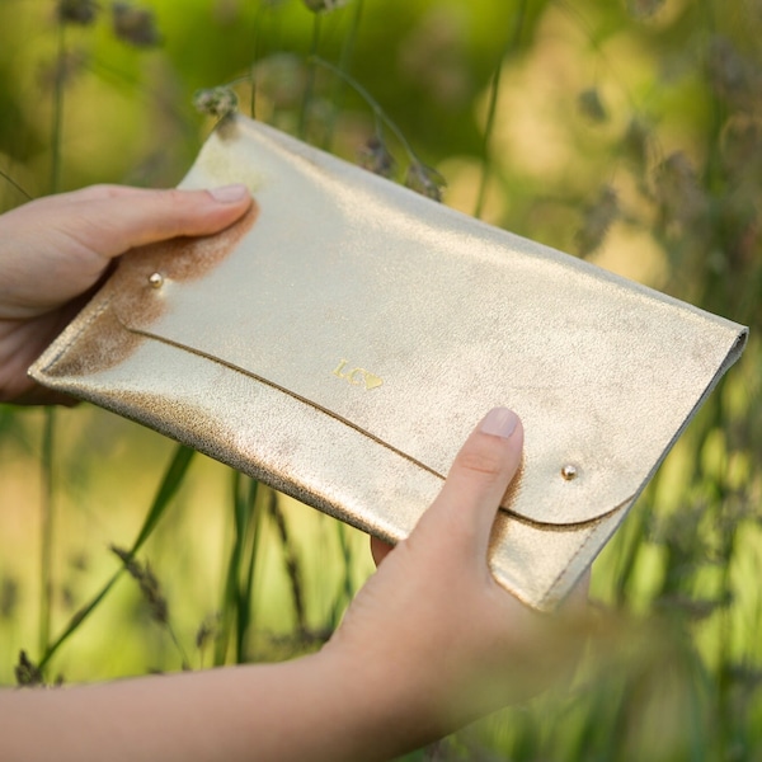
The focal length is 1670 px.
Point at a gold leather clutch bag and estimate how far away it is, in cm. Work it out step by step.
Pixel: (396, 356)
Opposite edges: (102, 290), (686, 422)
Size in pixels = √((686 − 102)² + (422 − 290)²) = 599 px
Actual size ≈ 21.5 cm
Distance = focal length × actual size ÷ size in pixels = 1670 × 21.5 ÷ 599 = 59.9 cm
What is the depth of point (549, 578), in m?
0.540
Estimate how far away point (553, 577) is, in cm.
54.1
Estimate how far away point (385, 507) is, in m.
0.568
